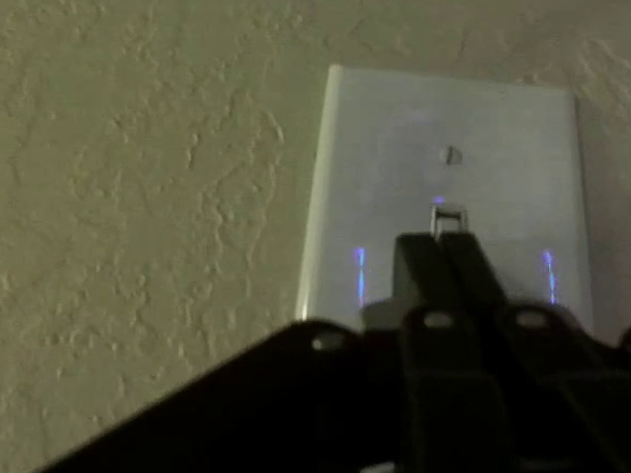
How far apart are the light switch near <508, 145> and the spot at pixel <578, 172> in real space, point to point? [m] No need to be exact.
0.02 m
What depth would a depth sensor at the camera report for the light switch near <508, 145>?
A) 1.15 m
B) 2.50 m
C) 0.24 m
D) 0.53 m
C
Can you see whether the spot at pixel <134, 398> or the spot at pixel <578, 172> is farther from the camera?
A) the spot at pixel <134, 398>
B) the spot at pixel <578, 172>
B
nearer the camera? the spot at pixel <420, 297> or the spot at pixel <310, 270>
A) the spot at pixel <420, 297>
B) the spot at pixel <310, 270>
A
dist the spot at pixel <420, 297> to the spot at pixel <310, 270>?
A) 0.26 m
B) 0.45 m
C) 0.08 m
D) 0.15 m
C
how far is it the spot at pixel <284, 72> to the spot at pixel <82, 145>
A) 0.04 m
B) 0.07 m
B
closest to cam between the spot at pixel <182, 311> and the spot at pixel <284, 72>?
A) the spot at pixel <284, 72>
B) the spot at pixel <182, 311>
B
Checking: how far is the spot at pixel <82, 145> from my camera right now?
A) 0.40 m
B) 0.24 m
B
